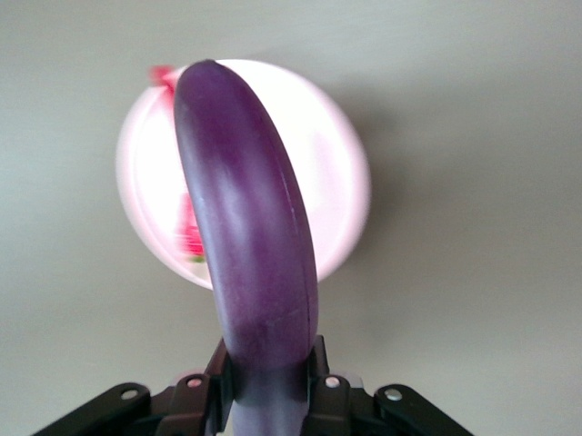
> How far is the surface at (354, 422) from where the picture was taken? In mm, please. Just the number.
105
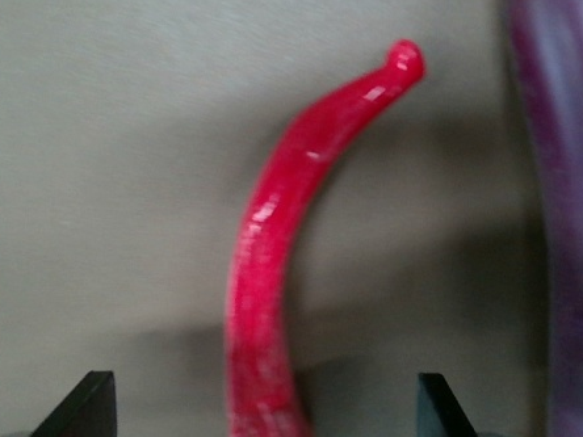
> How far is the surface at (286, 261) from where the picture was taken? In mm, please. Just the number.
163
